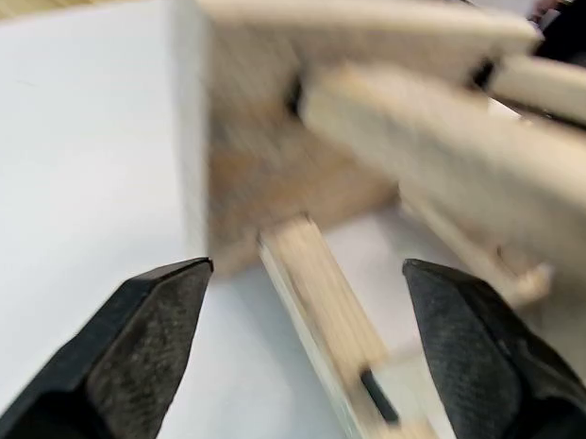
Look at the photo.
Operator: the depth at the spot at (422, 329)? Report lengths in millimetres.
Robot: 84 mm
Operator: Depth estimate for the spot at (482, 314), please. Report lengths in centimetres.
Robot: 5.9 cm
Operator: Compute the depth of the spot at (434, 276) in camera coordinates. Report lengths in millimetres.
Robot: 76 mm
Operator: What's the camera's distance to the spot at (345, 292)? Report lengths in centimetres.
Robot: 16.2 cm
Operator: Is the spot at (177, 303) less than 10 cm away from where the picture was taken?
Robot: yes
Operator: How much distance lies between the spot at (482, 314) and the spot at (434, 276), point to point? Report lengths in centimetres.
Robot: 1.8 cm
